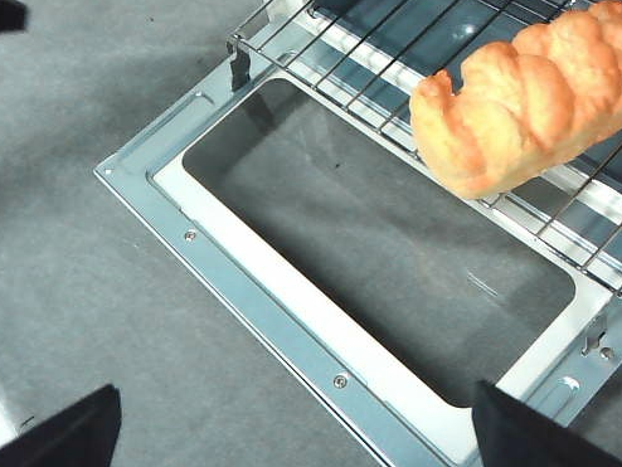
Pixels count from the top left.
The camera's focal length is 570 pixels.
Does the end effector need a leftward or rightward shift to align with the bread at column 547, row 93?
Right
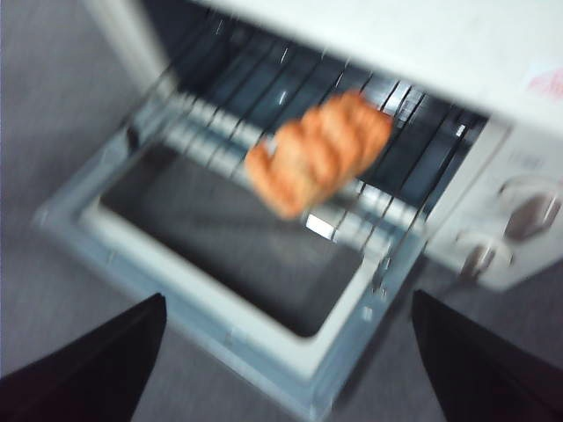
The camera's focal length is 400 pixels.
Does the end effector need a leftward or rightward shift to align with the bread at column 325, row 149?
Right
